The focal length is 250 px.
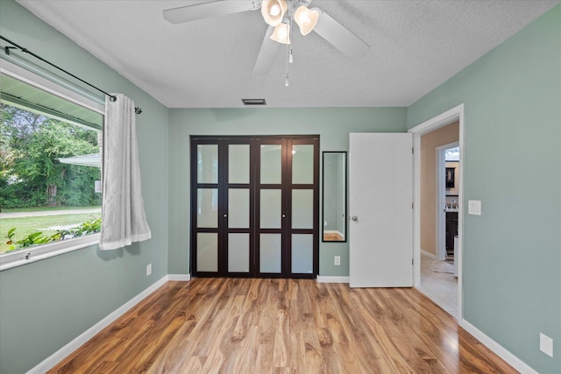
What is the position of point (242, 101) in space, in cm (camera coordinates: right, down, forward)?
(-51, -115, 335)

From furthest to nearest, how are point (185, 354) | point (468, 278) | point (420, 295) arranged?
point (420, 295)
point (468, 278)
point (185, 354)

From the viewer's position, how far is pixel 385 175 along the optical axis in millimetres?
3357

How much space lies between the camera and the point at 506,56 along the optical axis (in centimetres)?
195

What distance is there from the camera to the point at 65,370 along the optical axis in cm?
179

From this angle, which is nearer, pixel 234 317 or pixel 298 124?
pixel 234 317

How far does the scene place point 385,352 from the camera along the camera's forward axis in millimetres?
2010

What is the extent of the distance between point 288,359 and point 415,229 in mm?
2402

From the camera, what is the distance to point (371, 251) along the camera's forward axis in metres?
3.35

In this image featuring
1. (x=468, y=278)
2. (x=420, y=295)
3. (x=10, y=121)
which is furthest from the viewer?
(x=420, y=295)

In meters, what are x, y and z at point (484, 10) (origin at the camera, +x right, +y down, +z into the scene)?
(1.34, -1.16, 1.64)

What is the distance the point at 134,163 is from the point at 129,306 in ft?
5.11

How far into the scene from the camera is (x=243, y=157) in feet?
12.0

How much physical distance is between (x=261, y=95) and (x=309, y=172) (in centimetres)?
125

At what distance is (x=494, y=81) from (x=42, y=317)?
153 inches

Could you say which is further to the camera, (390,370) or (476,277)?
(476,277)

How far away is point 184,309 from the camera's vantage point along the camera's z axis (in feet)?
8.86

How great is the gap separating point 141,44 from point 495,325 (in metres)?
3.69

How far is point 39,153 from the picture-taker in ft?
5.87

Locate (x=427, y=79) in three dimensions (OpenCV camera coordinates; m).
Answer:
(1.55, -1.14, 2.63)

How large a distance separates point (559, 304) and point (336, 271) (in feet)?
7.35

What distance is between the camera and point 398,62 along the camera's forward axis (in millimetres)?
2301

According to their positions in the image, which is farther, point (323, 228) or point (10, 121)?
point (323, 228)
